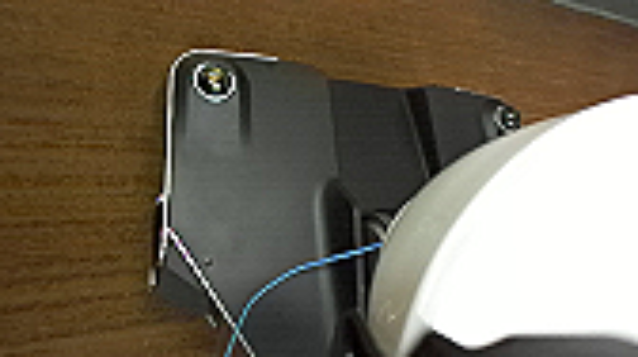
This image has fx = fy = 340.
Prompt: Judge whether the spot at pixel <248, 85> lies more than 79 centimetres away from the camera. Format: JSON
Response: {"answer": false}

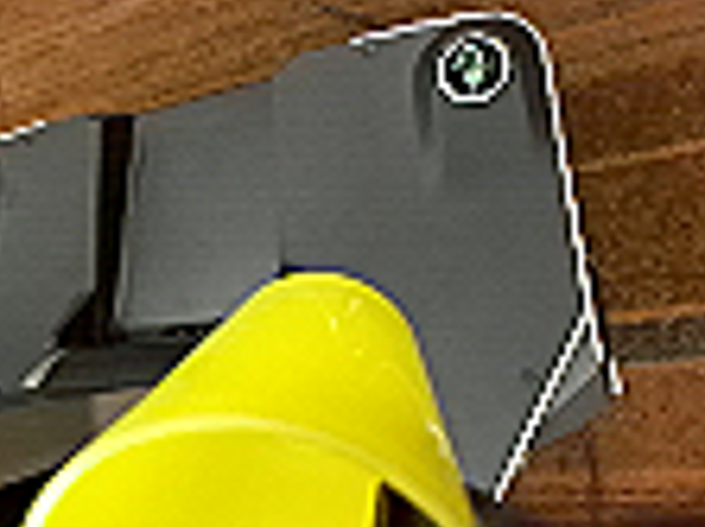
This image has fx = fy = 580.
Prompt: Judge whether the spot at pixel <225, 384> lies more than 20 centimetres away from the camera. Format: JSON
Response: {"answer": false}

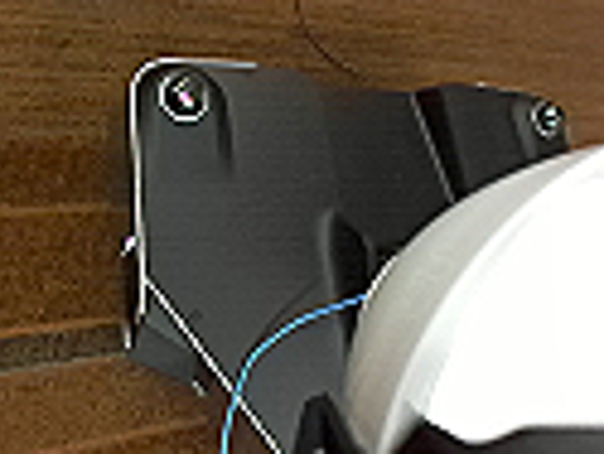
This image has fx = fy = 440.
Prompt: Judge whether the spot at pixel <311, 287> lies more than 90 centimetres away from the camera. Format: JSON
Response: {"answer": false}

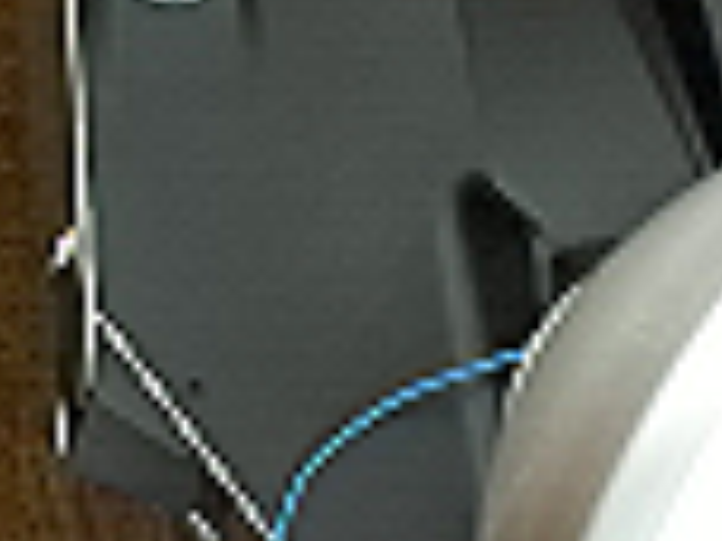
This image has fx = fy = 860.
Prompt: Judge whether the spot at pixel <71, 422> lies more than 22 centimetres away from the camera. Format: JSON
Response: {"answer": true}

